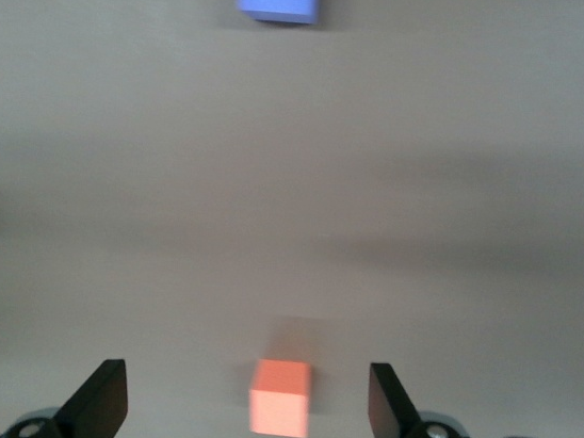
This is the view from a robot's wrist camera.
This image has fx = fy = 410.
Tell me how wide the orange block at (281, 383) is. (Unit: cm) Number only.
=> 6.8
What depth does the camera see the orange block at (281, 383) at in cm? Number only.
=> 48.7
